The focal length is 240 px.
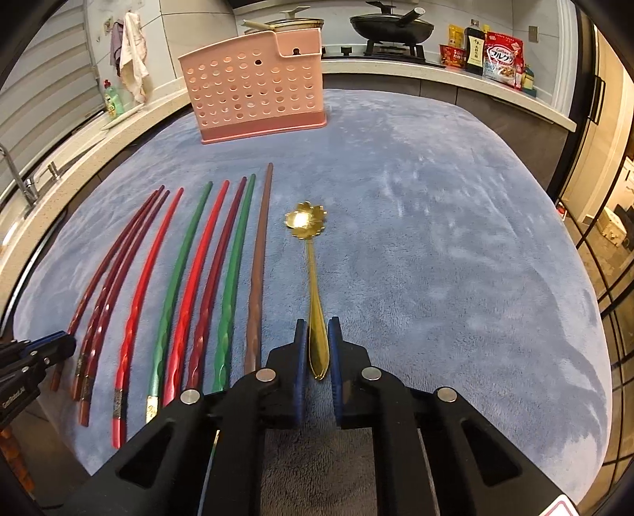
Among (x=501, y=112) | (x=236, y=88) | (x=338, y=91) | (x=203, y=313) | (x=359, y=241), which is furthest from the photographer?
(x=501, y=112)

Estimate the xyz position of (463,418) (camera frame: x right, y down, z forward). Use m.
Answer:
(0.044, 0.046, 0.054)

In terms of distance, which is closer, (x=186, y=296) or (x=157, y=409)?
(x=157, y=409)

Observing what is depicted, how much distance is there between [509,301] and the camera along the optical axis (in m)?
0.122

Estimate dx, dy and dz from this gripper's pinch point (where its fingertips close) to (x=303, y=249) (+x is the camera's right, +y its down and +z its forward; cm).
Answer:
(-1.1, -4.8, 3.1)

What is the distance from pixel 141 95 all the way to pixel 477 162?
1081 mm

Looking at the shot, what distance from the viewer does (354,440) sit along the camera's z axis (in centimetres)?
9.1

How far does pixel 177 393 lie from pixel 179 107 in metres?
0.733

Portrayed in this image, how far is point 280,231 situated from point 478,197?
177mm

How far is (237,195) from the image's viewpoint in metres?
0.201

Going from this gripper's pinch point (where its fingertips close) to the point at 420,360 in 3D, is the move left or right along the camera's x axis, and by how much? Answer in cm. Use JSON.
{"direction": "right", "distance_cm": 5.0}

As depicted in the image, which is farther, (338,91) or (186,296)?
(338,91)

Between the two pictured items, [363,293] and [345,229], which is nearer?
[363,293]

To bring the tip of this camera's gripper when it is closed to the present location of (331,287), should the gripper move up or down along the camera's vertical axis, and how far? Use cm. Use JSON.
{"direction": "up", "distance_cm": 2.5}

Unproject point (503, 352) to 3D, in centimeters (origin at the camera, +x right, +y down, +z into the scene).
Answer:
(10.5, 4.9, 10.5)

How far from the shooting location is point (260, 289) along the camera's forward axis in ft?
0.466

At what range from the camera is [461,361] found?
0.349 ft

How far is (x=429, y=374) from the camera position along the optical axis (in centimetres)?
10.5

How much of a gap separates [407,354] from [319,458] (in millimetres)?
67

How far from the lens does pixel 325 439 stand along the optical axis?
9.2cm

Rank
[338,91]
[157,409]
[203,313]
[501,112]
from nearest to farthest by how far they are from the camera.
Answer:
1. [157,409]
2. [203,313]
3. [338,91]
4. [501,112]

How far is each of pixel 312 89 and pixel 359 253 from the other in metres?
0.235

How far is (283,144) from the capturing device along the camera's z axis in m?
0.262

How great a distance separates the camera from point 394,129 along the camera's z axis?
27.7cm

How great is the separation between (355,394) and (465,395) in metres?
0.070

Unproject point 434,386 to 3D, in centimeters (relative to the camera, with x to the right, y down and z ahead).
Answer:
(5.7, 5.9, 10.1)

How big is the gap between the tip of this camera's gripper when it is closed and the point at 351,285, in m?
0.033
